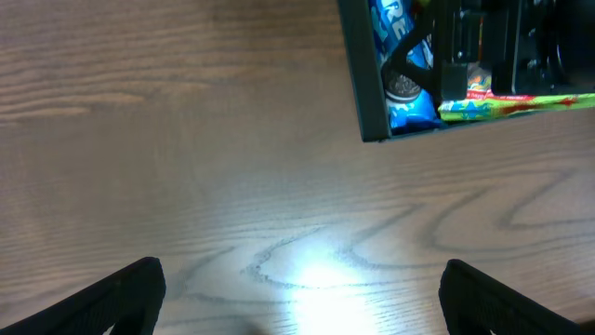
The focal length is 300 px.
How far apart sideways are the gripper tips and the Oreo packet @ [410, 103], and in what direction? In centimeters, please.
Something like 9.6 centimeters to the right.
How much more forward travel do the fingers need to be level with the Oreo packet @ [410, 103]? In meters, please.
Approx. 0.188 meters.
